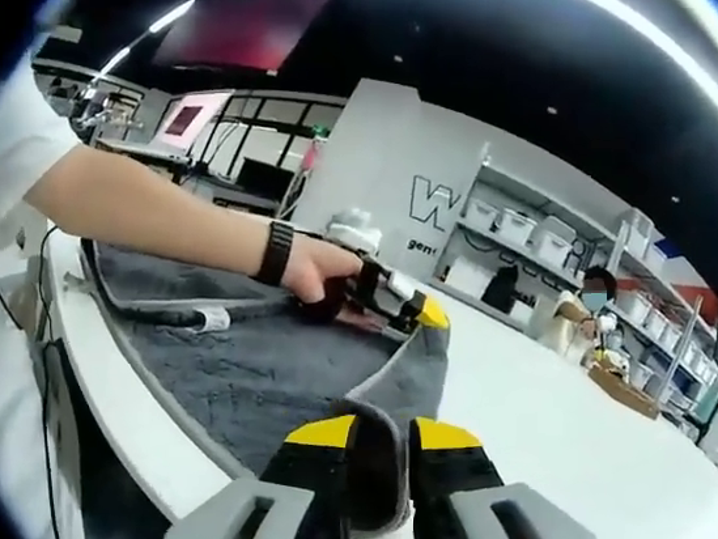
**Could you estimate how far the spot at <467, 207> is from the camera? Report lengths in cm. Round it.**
224 cm

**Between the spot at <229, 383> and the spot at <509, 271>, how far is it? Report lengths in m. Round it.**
2.62 m

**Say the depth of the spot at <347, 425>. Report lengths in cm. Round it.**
9 cm

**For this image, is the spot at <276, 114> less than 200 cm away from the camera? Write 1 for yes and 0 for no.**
0

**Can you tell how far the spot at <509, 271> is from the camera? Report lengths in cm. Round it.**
231 cm

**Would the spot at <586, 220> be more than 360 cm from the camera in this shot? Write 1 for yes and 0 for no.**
0

